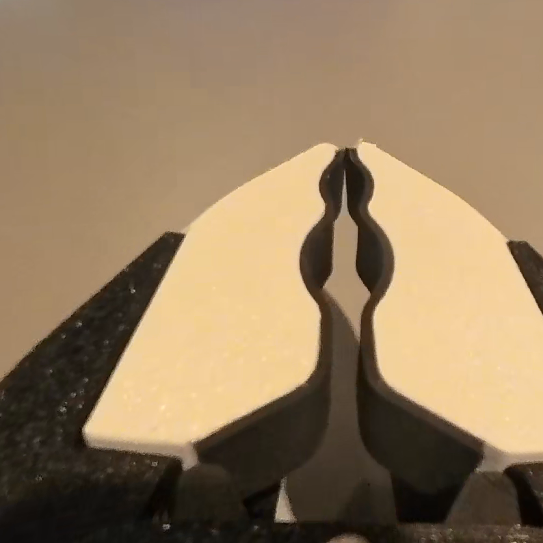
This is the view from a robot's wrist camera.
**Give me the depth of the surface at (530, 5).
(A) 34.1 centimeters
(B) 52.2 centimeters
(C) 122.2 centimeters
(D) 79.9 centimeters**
(A) 34.1 centimeters

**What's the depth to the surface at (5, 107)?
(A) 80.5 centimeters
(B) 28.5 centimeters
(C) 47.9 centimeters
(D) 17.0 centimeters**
(B) 28.5 centimeters

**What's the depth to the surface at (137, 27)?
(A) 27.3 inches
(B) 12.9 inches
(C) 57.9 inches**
(B) 12.9 inches

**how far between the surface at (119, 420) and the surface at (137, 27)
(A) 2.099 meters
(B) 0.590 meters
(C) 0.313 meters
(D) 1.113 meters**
(C) 0.313 meters

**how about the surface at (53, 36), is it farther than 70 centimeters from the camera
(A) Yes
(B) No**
(B) No

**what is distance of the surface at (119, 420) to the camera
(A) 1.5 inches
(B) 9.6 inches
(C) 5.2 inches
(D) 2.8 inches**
(D) 2.8 inches

